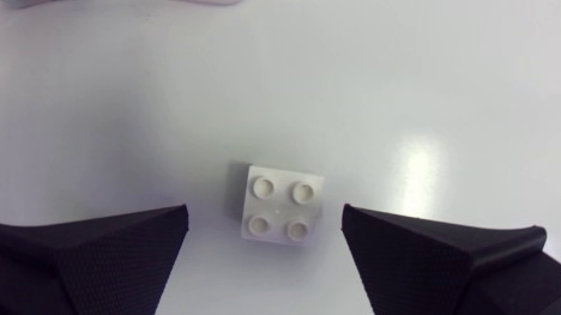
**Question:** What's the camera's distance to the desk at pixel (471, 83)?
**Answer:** 128 mm

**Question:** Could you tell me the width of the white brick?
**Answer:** 33 mm

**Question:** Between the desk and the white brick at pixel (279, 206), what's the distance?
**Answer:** 134 mm

